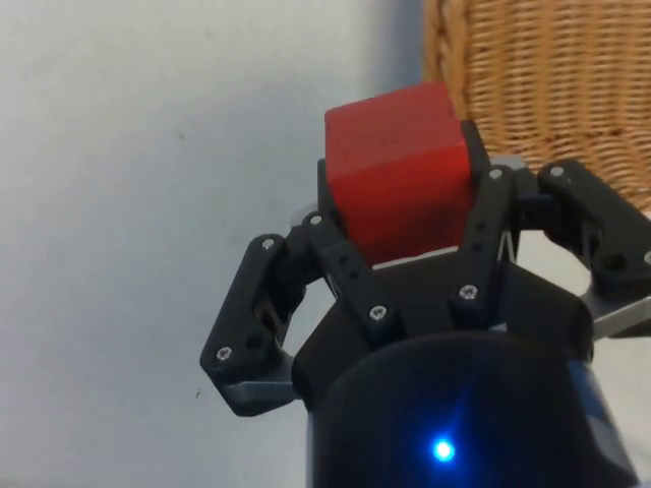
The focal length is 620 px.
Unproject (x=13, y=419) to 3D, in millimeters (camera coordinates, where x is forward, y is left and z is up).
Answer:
(558, 281, -147)

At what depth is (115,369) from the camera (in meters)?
0.525

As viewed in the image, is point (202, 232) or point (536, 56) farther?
point (202, 232)

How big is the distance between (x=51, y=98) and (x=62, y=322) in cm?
19.0

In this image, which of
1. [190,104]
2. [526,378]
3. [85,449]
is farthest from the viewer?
[85,449]

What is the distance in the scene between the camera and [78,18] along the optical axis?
35.4 cm

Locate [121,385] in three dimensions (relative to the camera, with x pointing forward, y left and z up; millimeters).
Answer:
(538, 178, -113)

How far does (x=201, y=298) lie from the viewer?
0.483 metres

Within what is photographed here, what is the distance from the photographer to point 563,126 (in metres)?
0.394

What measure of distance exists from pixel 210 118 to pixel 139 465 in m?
0.377

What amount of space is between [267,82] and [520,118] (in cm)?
15.9

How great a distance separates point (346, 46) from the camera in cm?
37.0

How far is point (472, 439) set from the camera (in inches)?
4.05

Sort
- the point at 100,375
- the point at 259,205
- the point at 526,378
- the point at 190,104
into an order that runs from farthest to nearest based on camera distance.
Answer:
the point at 100,375 > the point at 259,205 > the point at 190,104 > the point at 526,378

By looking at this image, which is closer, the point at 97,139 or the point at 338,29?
the point at 338,29

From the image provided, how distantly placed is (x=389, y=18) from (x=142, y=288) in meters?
0.265

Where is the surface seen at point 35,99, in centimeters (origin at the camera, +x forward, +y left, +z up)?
(38.1, 17.8, 9.5)

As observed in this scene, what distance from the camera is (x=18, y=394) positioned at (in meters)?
0.539

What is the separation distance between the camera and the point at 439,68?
0.316 m

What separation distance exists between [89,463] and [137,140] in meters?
0.356

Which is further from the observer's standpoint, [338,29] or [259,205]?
[259,205]

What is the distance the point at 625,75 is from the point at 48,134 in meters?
0.358

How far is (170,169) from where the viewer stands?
0.414 metres
